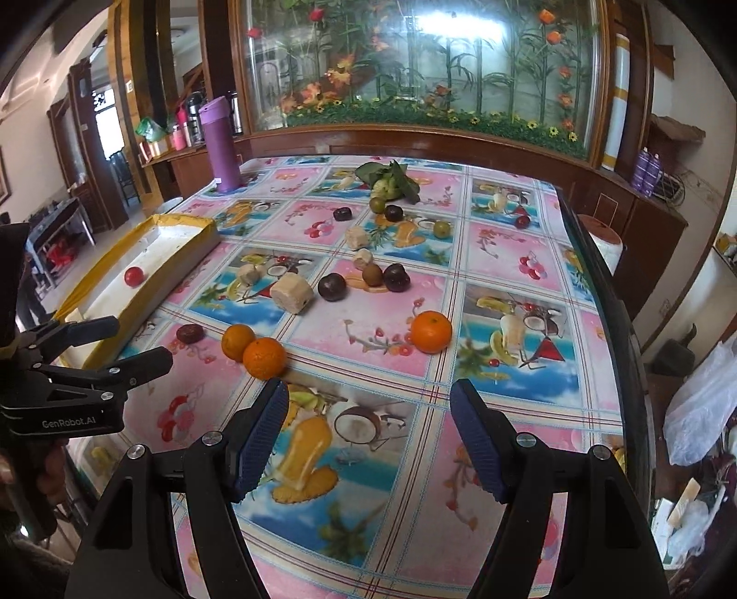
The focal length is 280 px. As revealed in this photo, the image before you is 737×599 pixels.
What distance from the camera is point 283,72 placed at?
41.55 inches

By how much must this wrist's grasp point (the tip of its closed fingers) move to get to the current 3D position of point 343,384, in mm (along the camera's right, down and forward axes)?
(-19, 23, 88)

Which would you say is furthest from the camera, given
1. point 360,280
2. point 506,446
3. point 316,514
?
point 360,280

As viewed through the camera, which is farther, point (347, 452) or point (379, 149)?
point (379, 149)

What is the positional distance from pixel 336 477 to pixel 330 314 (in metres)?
0.152

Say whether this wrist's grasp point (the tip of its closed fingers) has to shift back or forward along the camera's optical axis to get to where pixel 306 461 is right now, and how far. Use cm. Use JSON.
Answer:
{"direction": "forward", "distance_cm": 4.2}

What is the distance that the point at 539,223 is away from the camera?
0.394 meters

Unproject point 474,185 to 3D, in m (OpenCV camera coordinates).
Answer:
(0.199, -0.225, 0.459)

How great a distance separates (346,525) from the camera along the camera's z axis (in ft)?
0.456

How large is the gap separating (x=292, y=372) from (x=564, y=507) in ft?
0.794

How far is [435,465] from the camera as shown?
0.546 feet

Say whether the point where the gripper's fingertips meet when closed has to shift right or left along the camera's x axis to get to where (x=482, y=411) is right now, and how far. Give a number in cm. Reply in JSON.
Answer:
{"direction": "right", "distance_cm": 3.9}

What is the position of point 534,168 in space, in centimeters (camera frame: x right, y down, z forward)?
(74.6, -61.9, 98.7)

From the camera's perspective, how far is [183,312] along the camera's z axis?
281mm

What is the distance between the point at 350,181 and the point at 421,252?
26.9cm

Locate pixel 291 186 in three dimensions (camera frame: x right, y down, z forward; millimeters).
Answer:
(-151, -246, 525)

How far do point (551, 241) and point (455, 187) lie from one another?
0.650 ft

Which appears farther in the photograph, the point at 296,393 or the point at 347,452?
the point at 296,393

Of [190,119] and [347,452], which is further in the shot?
[190,119]

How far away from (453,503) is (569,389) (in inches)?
5.57

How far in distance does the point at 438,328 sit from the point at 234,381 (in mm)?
176

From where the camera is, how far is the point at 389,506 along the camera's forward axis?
148 mm

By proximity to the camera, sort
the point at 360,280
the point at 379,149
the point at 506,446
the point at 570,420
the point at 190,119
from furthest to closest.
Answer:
the point at 190,119 → the point at 379,149 → the point at 360,280 → the point at 570,420 → the point at 506,446

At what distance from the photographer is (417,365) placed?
0.743 feet

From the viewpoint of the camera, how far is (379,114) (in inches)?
43.86

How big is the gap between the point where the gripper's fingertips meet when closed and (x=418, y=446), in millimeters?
85

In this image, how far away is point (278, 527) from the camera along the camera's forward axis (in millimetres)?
135
